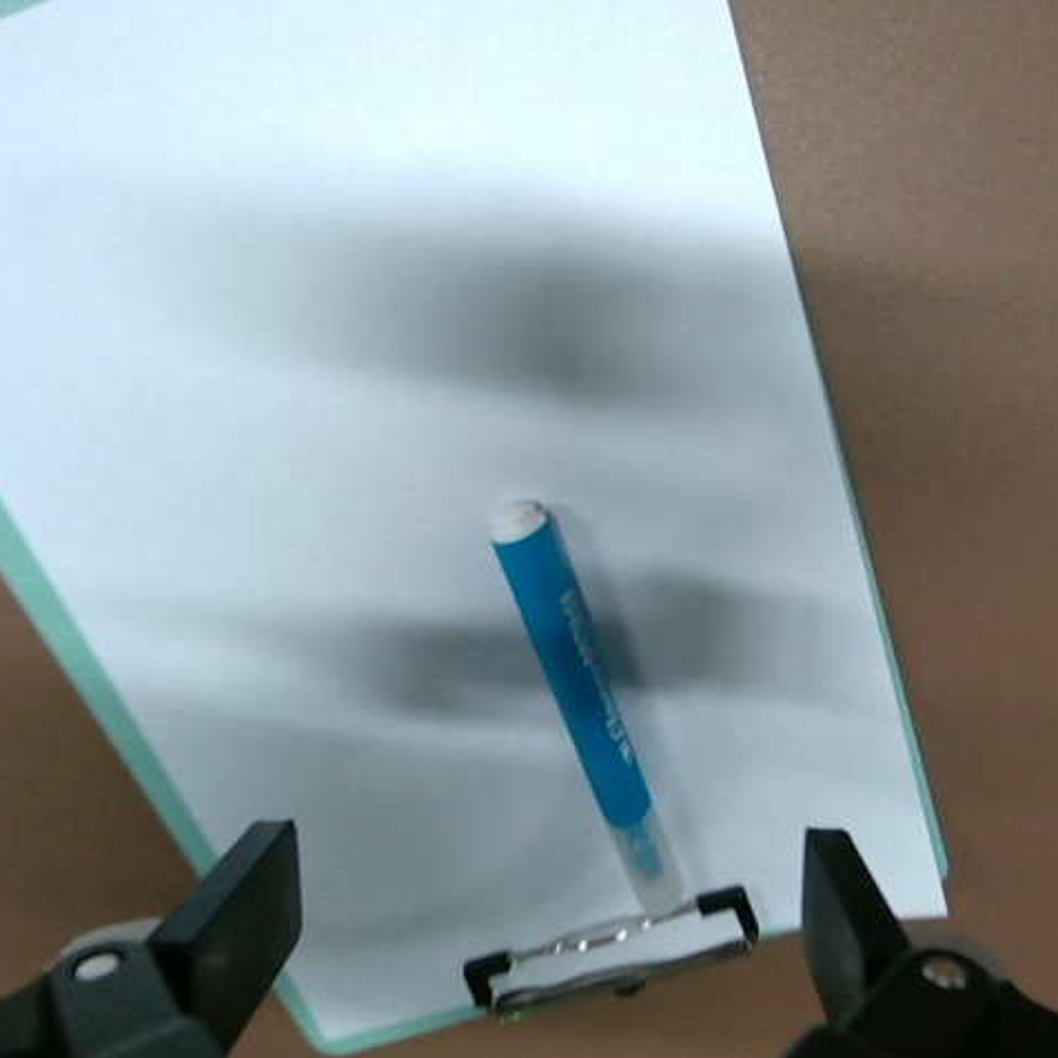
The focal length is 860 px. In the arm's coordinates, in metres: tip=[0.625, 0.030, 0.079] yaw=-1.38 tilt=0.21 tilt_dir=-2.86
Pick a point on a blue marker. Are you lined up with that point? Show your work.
Blue marker: pixel (584, 697)
Spot straight below the gripper: (566, 678)
Gap right in the image: about 0.005 m
Gap up in the image: about -0.006 m
Image right, in the arm's axes = (cos(yaw), sin(yaw)) = (cos(-1.38), sin(-1.38)) = (0.190, -0.982)
Image up, in the arm's axes = (-sin(yaw), cos(yaw)) = (0.982, 0.190)
Move = gap right * image right + gap up * image up = 0.005 * (0.190, -0.982) + (-0.006) * (0.982, 0.190) = (-0.005, -0.006) m
Goal = tip + move = (0.625, 0.030) + (-0.005, -0.006) = (0.620, 0.024) m
Length of the move = sqrt((-0.005)^2 + (-0.006)^2) = 0.008 m
Lined up (within 0.02 m)? 0.008 < 0.02, so yes
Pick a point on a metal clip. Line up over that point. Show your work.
Metal clip: pixel (611, 957)
Spot straight below the gripper: (566, 678)
Gap right in the image: about 0.012 m
Gap up in the image: about -0.108 m
Image right, in the arm's axes = (cos(yaw), sin(yaw)) = (cos(-1.38), sin(-1.38)) = (0.190, -0.982)
Image up, in the arm's axes = (-sin(yaw), cos(yaw)) = (0.982, 0.190)
Move = gap right * image right + gap up * image up = 0.012 * (0.190, -0.982) + (-0.108) * (0.982, 0.190) = (-0.104, -0.032) m
Goal = tip + move = (0.625, 0.030) + (-0.104, -0.032) = (0.521, -0.002) m
Length of the move = sqrt((-0.104)^2 + (-0.032)^2) = 0.109 m
Lined up before the move (within 0.02 m)? 0.109 >= 0.02, so no
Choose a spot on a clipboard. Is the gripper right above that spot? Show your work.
Clipboard: pixel (344, 333)
Spot straight below the gripper: (566, 678)
Gap right in the image: about -0.052 m
Gap up in the image: about 0.089 m
Image right, in the arm's axes = (cos(yaw), sin(yaw)) = (cos(-1.38), sin(-1.38)) = (0.190, -0.982)
Image up, in the arm's axes = (-sin(yaw), cos(yaw)) = (0.982, 0.190)
Move = gap right * image right + gap up * image up = -0.052 * (0.190, -0.982) + 0.089 * (0.982, 0.190) = (0.078, 0.068) m
Goal = tip + move = (0.625, 0.030) + (0.078, 0.068) = (0.703, 0.098) m
Length of the move = sqrt(0.078^2 + 0.068^2) = 0.103 m
Lined up (within 0.02 m)? 0.103 >= 0.02, so no
